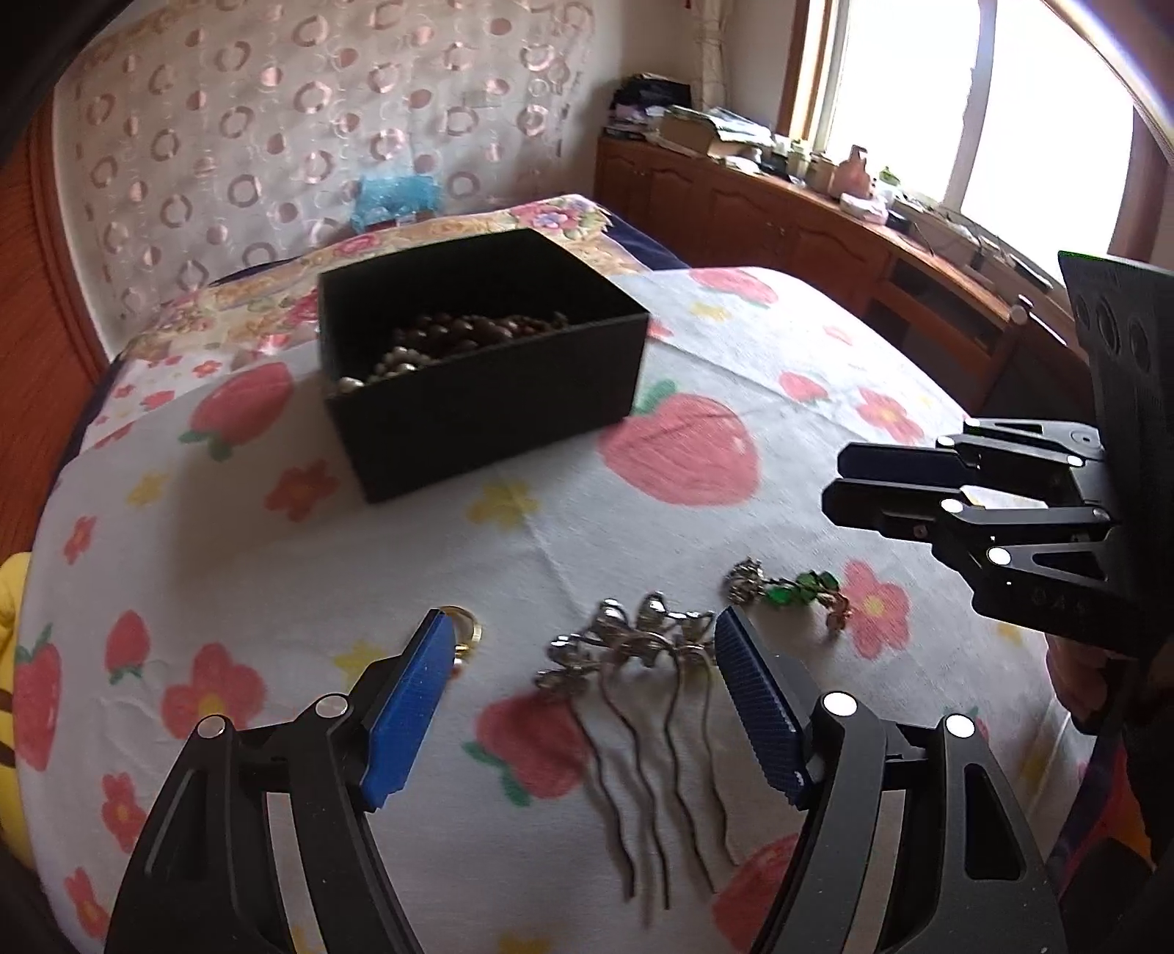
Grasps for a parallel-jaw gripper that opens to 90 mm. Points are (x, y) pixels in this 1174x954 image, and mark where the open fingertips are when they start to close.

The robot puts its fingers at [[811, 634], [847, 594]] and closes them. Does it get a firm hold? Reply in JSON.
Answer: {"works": true}

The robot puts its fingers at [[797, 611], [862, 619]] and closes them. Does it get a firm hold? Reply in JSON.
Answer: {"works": false, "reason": "slips"}

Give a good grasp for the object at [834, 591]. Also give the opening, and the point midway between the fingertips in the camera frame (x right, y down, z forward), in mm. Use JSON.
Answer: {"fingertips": [[804, 644], [851, 583]], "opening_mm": 39, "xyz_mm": [93, 43, 150]}

